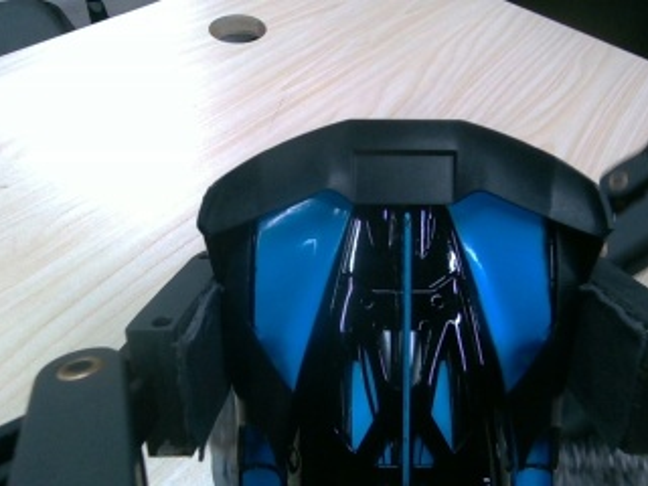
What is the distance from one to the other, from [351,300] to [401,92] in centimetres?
30.8

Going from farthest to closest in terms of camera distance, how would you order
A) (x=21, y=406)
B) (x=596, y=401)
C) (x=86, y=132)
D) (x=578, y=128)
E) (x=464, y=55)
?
(x=464, y=55), (x=578, y=128), (x=86, y=132), (x=21, y=406), (x=596, y=401)

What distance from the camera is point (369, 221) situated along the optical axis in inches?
2.88

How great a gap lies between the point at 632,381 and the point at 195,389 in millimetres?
63

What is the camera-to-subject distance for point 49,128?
0.984 feet

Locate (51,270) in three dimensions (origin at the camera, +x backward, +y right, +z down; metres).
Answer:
(-0.236, -0.141, 0.014)

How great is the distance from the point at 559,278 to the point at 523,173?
1.8 centimetres

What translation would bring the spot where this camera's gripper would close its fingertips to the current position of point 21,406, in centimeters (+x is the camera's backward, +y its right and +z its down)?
(-8.3, -14.6, 6.3)

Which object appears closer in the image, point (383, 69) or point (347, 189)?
point (347, 189)

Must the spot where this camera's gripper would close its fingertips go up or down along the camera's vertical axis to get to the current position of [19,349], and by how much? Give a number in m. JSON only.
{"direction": "down", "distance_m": 0.042}

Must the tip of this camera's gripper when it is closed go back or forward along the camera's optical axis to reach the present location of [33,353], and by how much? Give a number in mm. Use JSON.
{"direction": "forward", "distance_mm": 96}

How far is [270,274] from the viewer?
0.245ft

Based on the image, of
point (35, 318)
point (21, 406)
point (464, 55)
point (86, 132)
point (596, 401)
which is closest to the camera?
point (596, 401)

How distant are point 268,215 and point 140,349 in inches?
1.09

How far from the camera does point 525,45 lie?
0.406 meters

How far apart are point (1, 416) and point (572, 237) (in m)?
0.228

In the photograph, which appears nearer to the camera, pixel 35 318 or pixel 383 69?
pixel 35 318

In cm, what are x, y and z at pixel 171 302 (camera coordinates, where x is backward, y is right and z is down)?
(-7.2, -2.4, 1.0)

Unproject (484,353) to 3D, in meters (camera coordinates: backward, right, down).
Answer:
(-0.069, 0.026, 0.018)

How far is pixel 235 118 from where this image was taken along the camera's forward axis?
1.039 ft

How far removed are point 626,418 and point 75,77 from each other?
38.5 cm

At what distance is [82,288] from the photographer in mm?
230

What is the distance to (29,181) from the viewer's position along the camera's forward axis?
0.271 meters

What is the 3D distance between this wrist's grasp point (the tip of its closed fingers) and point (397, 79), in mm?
286

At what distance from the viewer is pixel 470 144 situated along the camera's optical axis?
67 millimetres

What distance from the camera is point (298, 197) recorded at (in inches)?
2.78

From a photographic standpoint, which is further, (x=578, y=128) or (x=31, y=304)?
(x=578, y=128)
